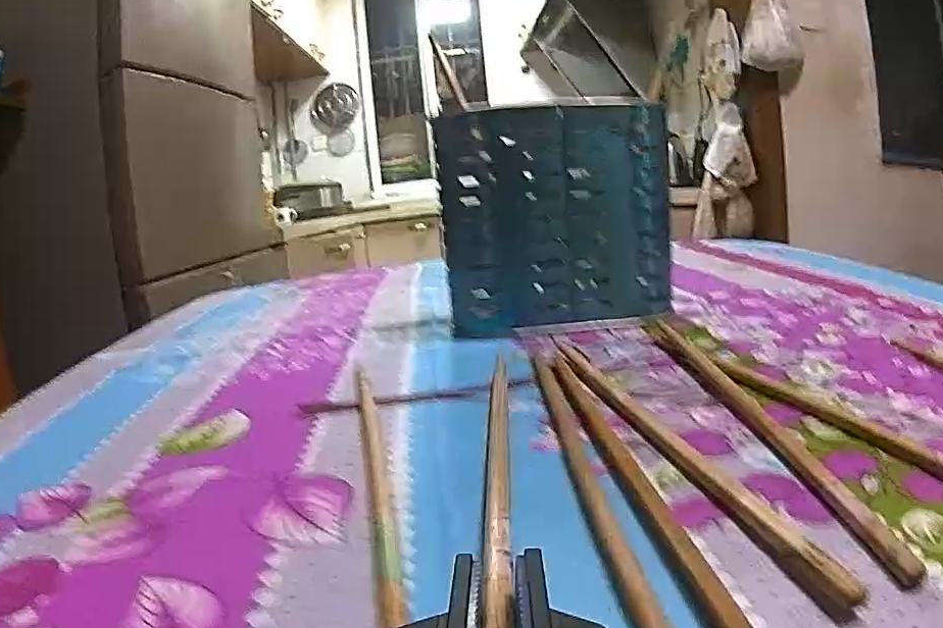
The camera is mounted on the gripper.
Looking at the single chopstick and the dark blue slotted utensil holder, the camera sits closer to the single chopstick.
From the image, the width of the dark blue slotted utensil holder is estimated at 14.3 centimeters.
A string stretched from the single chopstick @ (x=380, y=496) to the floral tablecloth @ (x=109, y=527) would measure 10.1 centimeters.
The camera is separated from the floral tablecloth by 19.0 centimeters.
